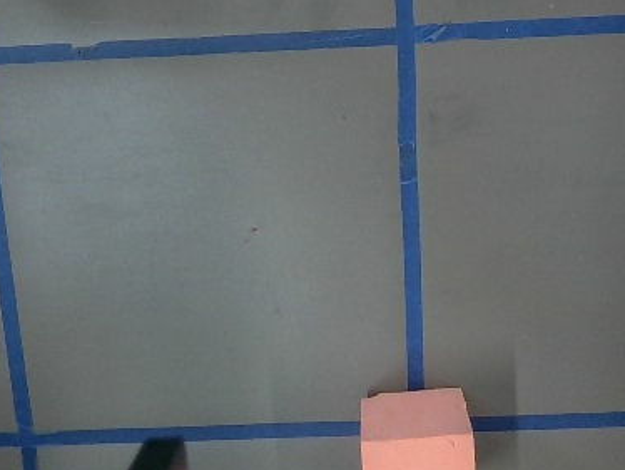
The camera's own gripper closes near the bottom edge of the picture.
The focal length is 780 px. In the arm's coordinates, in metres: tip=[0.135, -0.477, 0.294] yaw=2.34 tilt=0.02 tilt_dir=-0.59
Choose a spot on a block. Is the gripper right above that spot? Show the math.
Block: pixel (418, 450)
Spot straight below the gripper: (394, 210)
Error right in the picture ~ 0.009 m
Error up in the picture ~ -0.123 m
Picture right, in the arm's axes = (cos(yaw), sin(yaw)) = (cos(2.34), sin(2.34)) = (-0.696, 0.718)
Picture up, in the arm's axes = (-sin(yaw), cos(yaw)) = (-0.718, -0.696)
Move = error right * picture right + error up * picture up = 0.009 * (-0.696, 0.718) + (-0.123) * (-0.718, -0.696) = (0.082, 0.092) m
Target = tip + move = (0.135, -0.477) + (0.082, 0.092) = (0.217, -0.385) m
Distance to move = sqrt(0.082**2 + 0.092**2) = 0.123 m
Lined up (within 0.02 m)? 0.123 >= 0.02, so no
